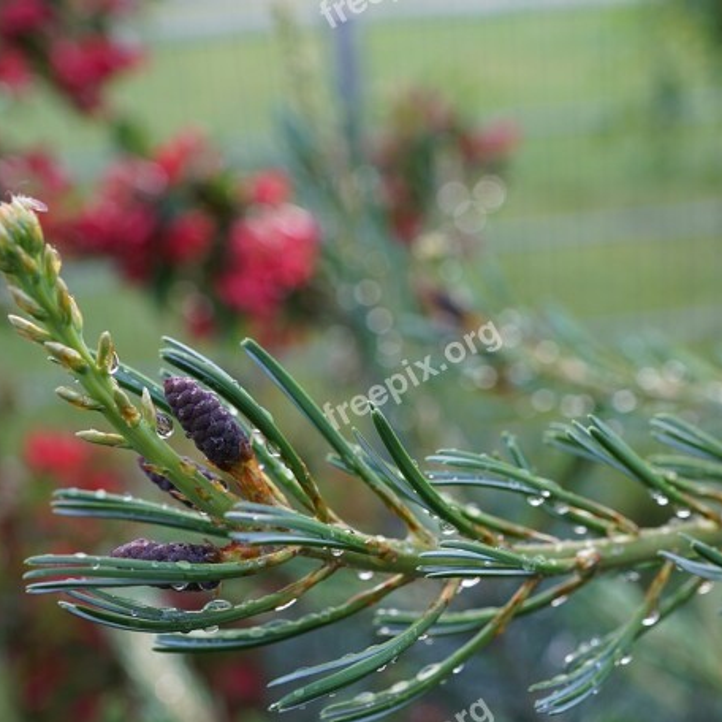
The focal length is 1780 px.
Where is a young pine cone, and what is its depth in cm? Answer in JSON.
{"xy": [171, 556], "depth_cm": 22.1}
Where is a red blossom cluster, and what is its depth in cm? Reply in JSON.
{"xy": [187, 230], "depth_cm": 61.3}
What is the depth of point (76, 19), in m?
0.661
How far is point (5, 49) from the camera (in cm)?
63.8
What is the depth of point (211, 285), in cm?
62.0
